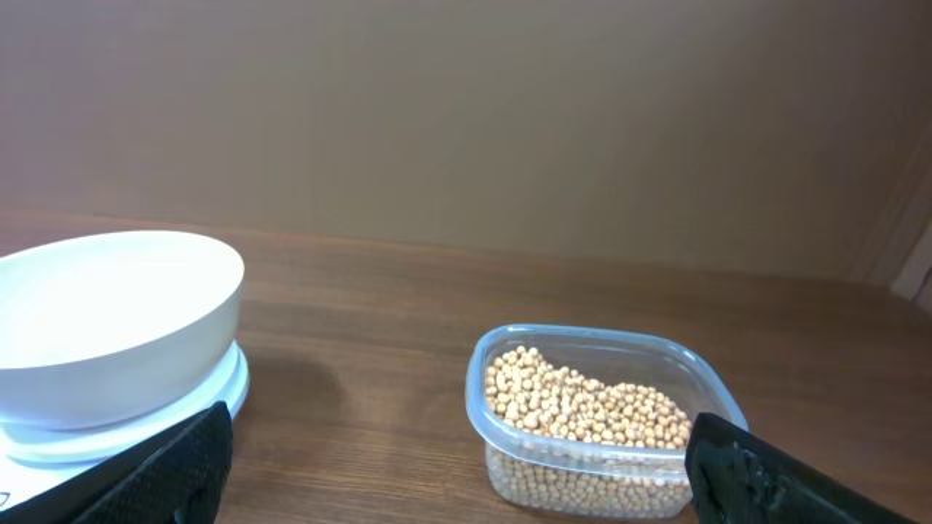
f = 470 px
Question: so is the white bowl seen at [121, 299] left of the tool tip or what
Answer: yes

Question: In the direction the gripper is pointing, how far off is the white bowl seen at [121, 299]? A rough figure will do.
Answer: The white bowl seen at [121, 299] is 244 millimetres ahead.

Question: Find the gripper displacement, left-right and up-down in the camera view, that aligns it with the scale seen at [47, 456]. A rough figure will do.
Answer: Shift 229 millimetres left and 134 millimetres down.

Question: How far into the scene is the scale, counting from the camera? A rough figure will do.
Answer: I'd say 258 millimetres.

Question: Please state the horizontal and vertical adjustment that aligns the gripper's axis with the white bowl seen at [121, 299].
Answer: The alignment correction needed for the white bowl seen at [121, 299] in gripper coordinates is 265 millimetres left and 106 millimetres down.

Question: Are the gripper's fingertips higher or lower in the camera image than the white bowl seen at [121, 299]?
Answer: In the camera image, the gripper's fingertips appear lower than the white bowl seen at [121, 299].

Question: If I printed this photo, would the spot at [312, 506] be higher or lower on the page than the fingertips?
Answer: In the photo, the spot at [312, 506] appears lower than the fingertips.

